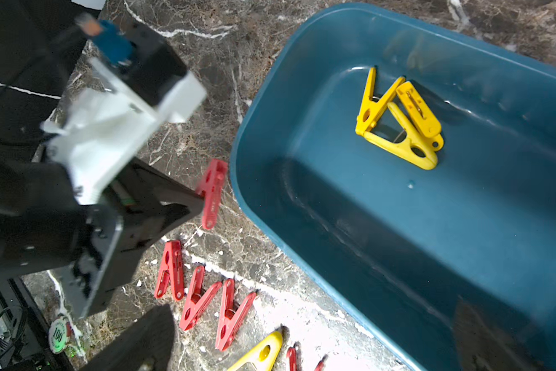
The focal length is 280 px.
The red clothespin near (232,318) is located 0.196 meters from the end effector's fingertips.
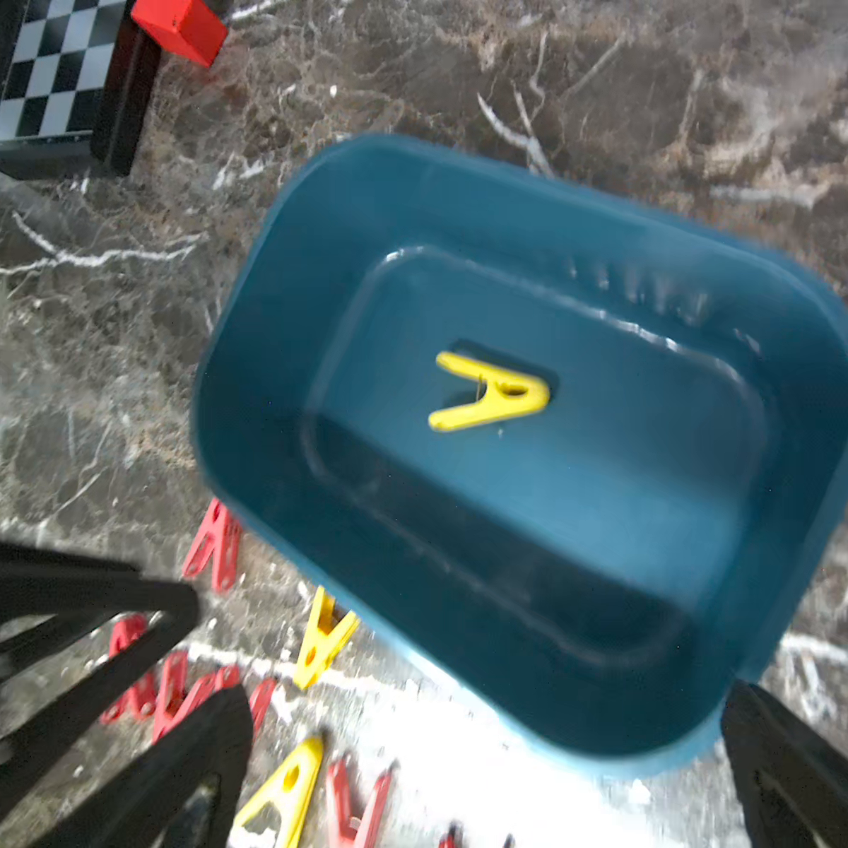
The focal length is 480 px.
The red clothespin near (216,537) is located 0.232 meters from the end effector's fingertips.
